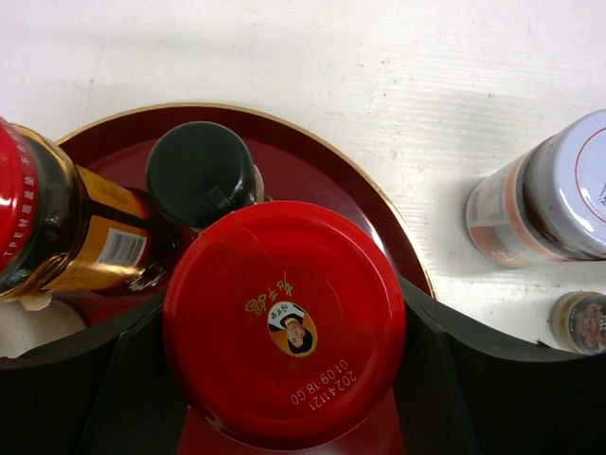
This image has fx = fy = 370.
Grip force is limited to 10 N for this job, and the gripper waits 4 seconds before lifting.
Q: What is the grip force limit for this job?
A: 10 N
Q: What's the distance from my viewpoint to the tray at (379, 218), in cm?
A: It's 22.8 centimeters away.
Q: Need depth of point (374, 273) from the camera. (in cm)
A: Approximately 9.6 centimeters.
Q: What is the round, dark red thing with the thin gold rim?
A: It looks like a round tray.
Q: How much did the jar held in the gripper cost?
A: I can't tell its price from the photo.
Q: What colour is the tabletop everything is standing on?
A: White
